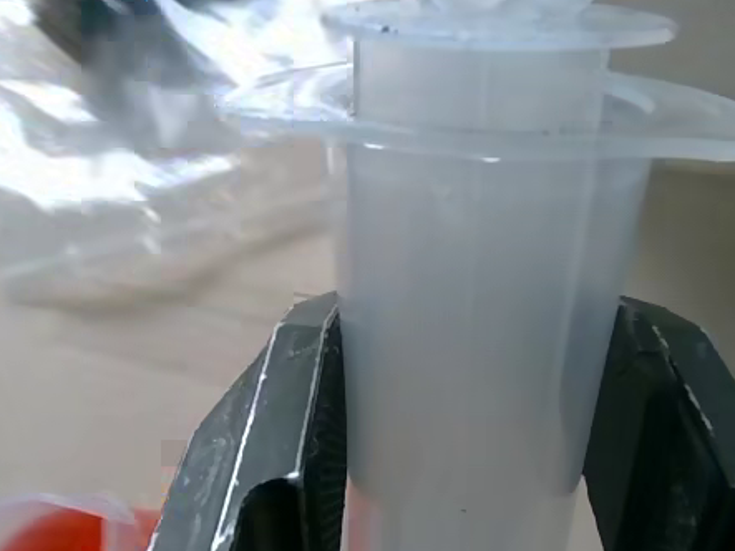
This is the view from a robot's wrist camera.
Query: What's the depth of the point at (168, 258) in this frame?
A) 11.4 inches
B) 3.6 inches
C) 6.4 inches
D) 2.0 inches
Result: A
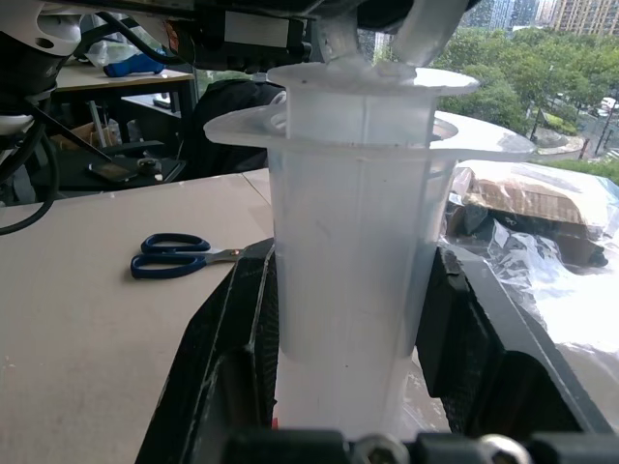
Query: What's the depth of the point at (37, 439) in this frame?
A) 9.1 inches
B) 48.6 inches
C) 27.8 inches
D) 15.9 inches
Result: A
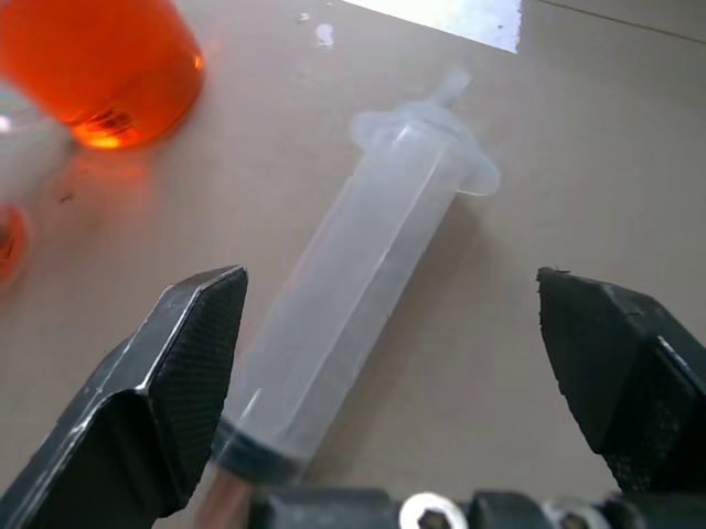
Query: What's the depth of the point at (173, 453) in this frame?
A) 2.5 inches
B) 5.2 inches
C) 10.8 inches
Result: A
